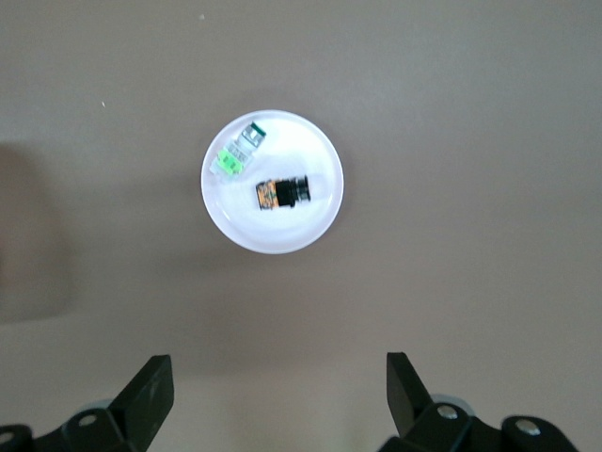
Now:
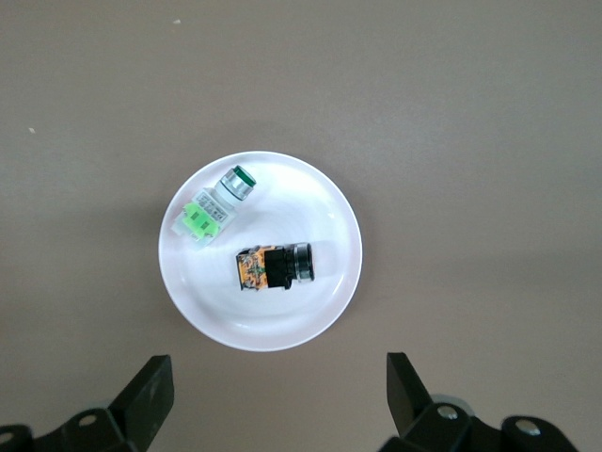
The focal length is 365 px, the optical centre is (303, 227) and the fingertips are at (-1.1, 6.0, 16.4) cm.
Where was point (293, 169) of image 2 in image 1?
[292, 122]
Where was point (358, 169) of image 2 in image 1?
[339, 120]
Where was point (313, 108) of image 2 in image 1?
[305, 76]
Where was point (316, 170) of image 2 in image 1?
[308, 123]
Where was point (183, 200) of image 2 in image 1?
[217, 148]
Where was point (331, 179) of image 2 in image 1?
[320, 129]
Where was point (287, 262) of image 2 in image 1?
[291, 188]
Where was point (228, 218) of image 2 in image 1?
[248, 160]
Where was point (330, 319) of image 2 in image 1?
[322, 229]
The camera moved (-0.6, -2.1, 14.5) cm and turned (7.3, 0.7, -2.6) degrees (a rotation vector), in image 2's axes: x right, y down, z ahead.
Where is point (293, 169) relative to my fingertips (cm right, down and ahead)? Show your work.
Match in image 1: (292, 122)
Lens distortion: small
Without the rotation = (292, 122) rotated by (-7.3, -0.7, 2.6) degrees = (292, 170)
Shift in x = 292 - 293 = -1 px, too small to triangulate
Depth: about 32.7 cm
Right of the camera = (x - centre x) * depth / focal length = (293 - 303) * 32.7 / 365 = -0.9 cm
Down from the camera = (y - centre y) * depth / focal length = (169 - 227) * 32.7 / 365 = -5.2 cm
Offset = (right, down, depth) - fingertips = (-0.9, -5.2, 32.7) - (-1.1, 6.0, 16.4) = (0.2, -11.2, 16.3) cm
Between the fingers? no
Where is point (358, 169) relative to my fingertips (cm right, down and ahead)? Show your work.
Match in image 1: (339, 120)
Lens distortion: small
Without the rotation = (339, 120) rotated by (-7.3, -0.7, 2.6) degrees = (337, 171)
Shift in x = 337 - 358 = -21 px
Pixels from centre = 337 - 303 = 34 px
Depth = (focal length * move right - pixels from centre * move ahead) / shift = (365 * (-0.6) - 34 * 14.5) / (-21) = (-219 - 493) / (-21) = -712 / (-21) = 33.9 cm
Right of the camera = (x - centre x) * depth / focal length = (358 - 303) * 33.9 / 365 = 5.1 cm
Down from the camera = (y - centre y) * depth / focal length = (169 - 227) * 33.9 / 365 = -5.4 cm
Offset = (right, down, depth) - fingertips = (5.1, -5.4, 33.9) - (-1.1, 6.0, 16.4) = (6.2, -11.4, 17.5) cm
Between the fingers? no
